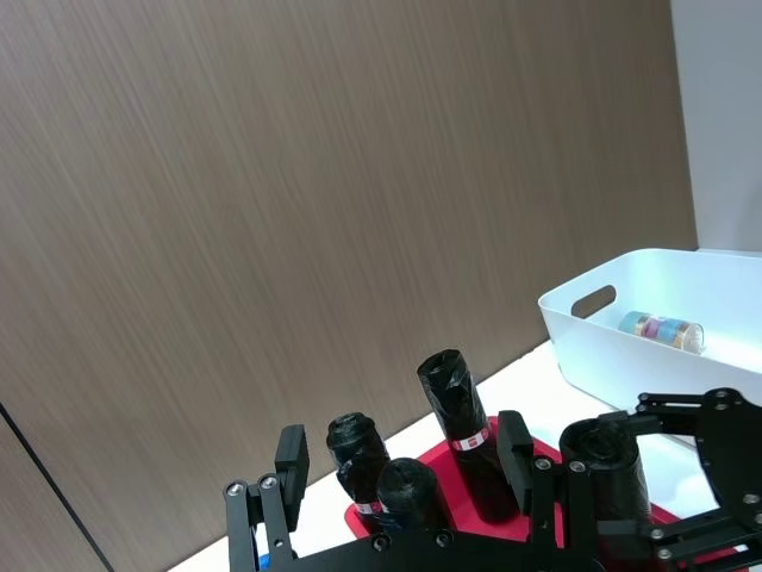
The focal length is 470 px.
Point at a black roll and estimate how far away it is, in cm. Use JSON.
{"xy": [411, 497], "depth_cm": 27.6}
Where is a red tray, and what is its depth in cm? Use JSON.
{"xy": [437, 458], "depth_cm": 44.3}
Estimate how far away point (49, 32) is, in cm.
41.1
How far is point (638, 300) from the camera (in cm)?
63.6
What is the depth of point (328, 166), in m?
0.53
